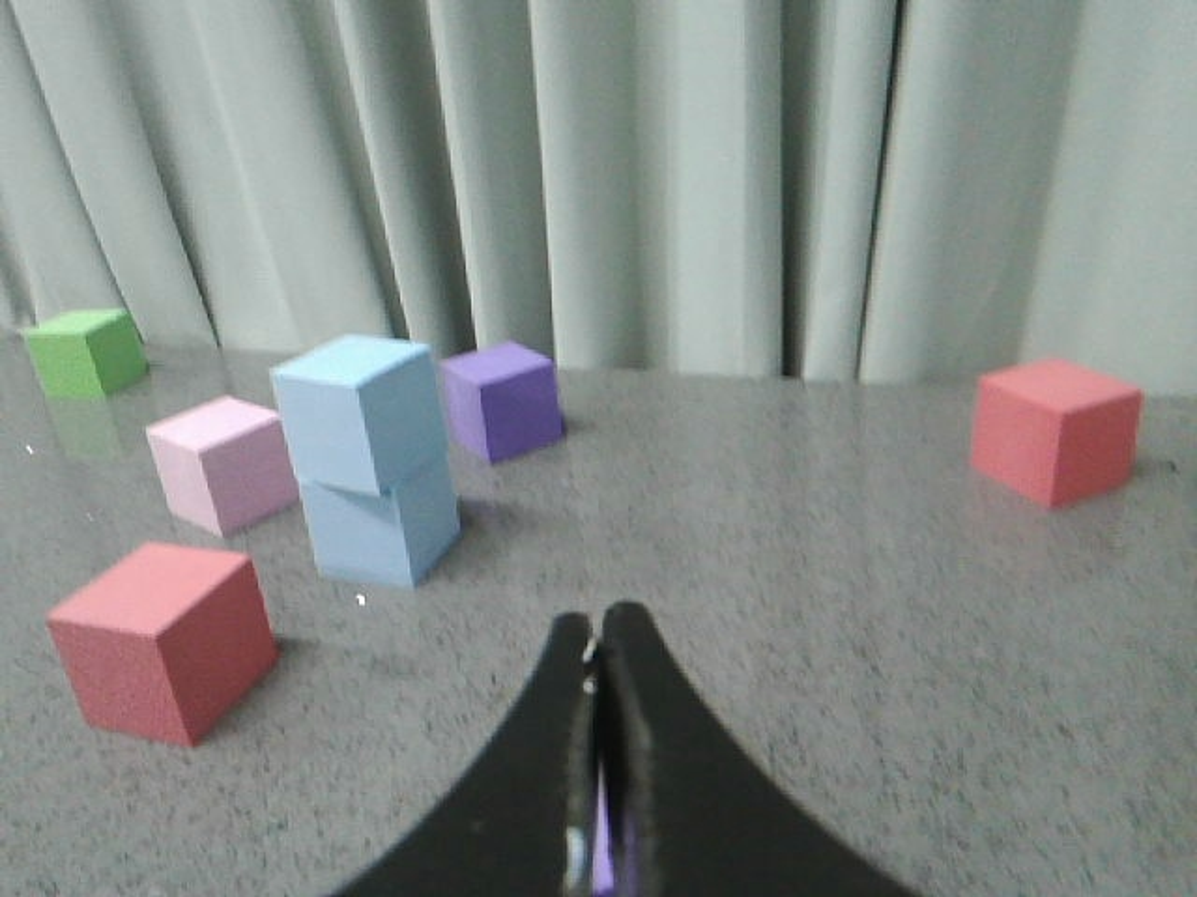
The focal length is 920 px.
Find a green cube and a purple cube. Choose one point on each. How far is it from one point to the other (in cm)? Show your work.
Green cube: at (85, 354), depth: about 79.7 cm
Purple cube: at (500, 387), depth: about 61.8 cm
Offset across the image: about 37.5 cm
Depth offset = 79.7 - 61.8 = 17.9 cm
Straight-line distance = sqrt(offset across the image^2 + depth offset^2) = sqrt(37.5^2 + 17.9^2) = 41.6 cm
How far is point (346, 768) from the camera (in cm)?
38.6
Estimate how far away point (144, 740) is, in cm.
41.2
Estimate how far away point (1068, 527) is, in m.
0.51
